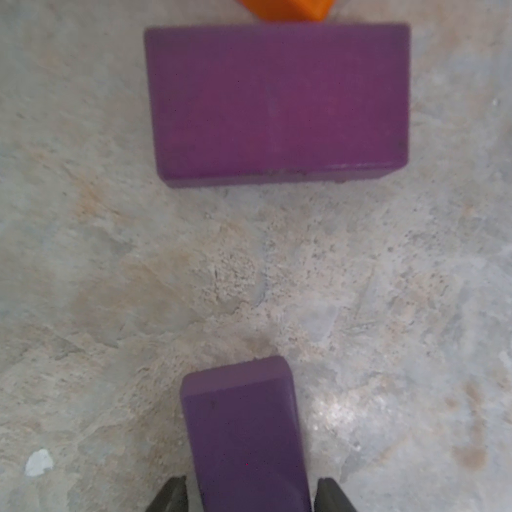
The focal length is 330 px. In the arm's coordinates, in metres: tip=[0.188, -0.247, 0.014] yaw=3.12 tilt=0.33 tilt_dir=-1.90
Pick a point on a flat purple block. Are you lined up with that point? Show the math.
Flat purple block: pixel (278, 102)
Where the gripper would land: (252, 489)
Offset right in the picture ≈ 0.006 m
Offset up in the picture ≈ 0.095 m
Picture right, in the arm's axes = (cos(yaw), sin(yaw)) = (cos(3.12), sin(3.12)) = (-1.000, 0.022)
Picture up, in the arm's axes = (-sin(yaw), cos(yaw)) = (-0.022, -1.000)
Move = offset right * picture right + offset up * picture up = 0.006 * (-1.000, 0.022) + 0.095 * (-0.022, -1.000) = (-0.008, -0.095) m
New position = tip + move = (0.188, -0.247) + (-0.008, -0.095) = (0.180, -0.342) m
Distance to move = sqrt((-0.008)^2 + (-0.095)^2) = 0.095 m
Lined up (within 0.02 m)? 0.095 >= 0.02, so no
